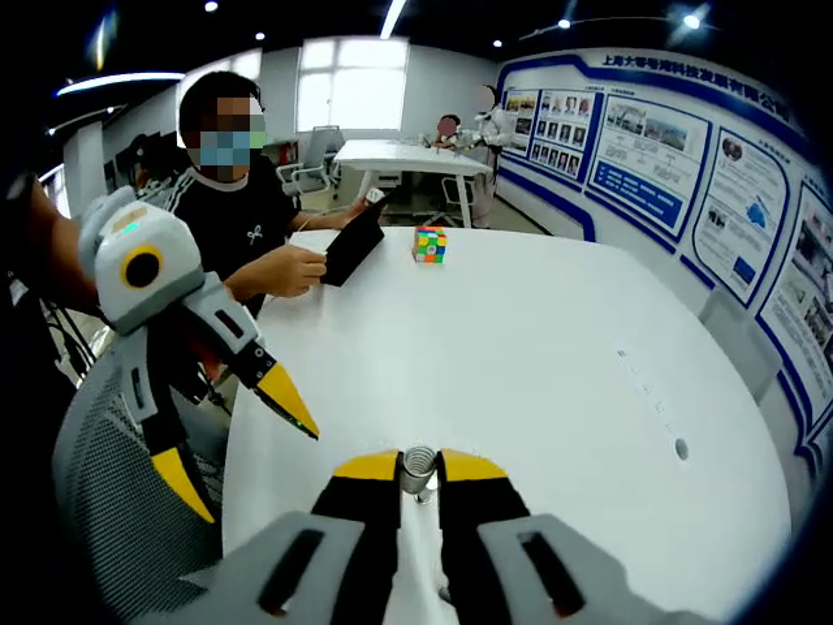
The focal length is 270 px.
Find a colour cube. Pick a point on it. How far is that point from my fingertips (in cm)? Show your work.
Where the fingertips would meet: pixel (429, 446), depth ≈ 12.5 cm
Colour cube: pixel (430, 237), depth ≈ 50.2 cm
Ahead = object depth - fingertip depth = 50.2 - 12.5 = 37.7 cm
Right of the fingertips ≈ 1.3 cm
Down from the fingertips ≈ -21.9 cm
Distance = sqrt(ahead^2 + right^2 + down^2) = sqrt(37.7^2 + 1.3^2 + (-21.9)^2) = 43.6 cm
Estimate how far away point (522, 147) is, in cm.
302.4
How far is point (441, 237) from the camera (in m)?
0.505
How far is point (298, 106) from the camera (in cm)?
289.9
